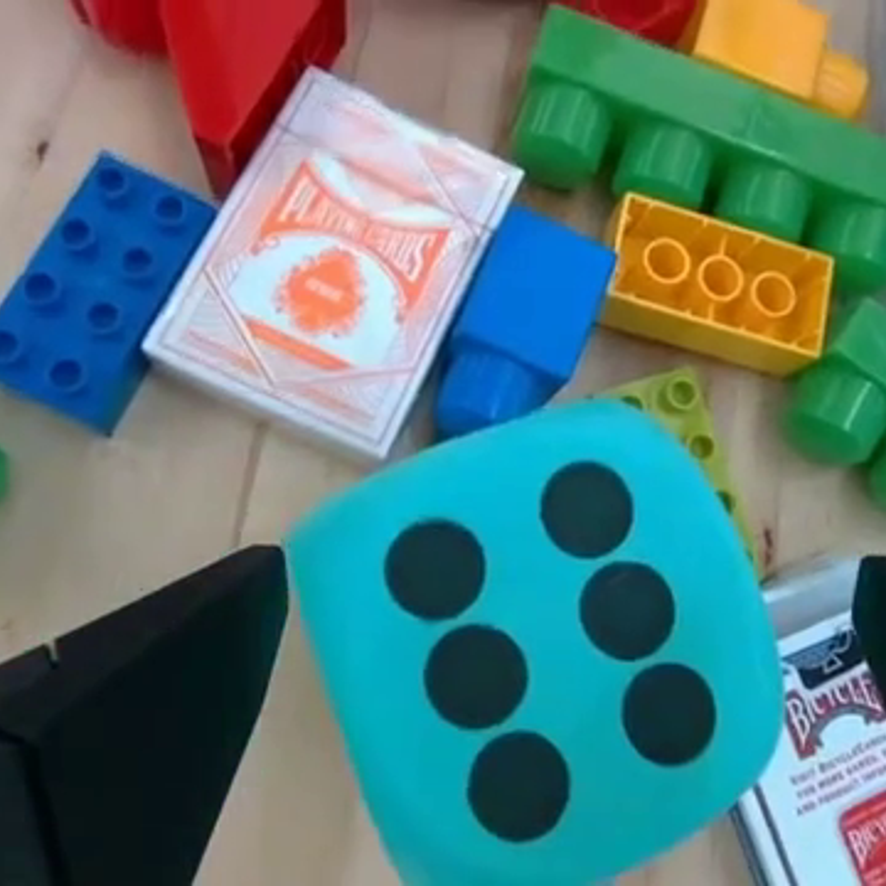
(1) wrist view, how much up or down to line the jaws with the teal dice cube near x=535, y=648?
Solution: 0.024 m down in the wrist view.
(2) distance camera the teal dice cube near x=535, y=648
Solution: I'd estimate 0.135 m.
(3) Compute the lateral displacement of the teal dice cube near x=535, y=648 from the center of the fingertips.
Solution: Estimate: 0.004 m left.
